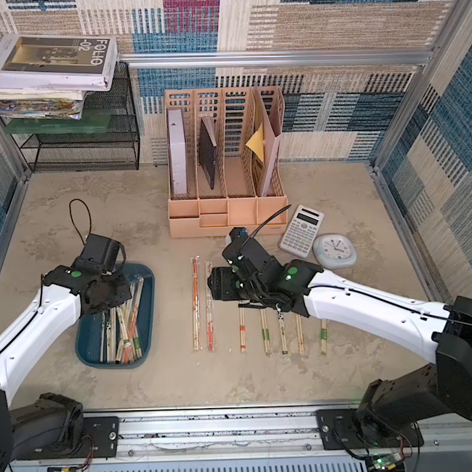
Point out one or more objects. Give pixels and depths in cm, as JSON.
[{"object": "green folder on rack", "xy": [87, 123], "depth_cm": 97.0}, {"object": "yellow paper folder", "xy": [256, 144], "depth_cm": 91.6}, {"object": "white folio book", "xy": [15, 62], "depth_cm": 84.2}, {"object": "pink desk file organizer", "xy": [225, 169], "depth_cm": 120.2}, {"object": "black notebook in organizer", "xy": [207, 131], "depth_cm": 107.3}, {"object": "white binder in organizer", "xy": [177, 139], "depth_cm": 100.9}]
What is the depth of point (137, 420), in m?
0.783
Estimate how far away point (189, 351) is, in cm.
86.4
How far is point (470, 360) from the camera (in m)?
0.425
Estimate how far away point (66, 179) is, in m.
1.219
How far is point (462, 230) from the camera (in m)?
0.909
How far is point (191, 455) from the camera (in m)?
0.740
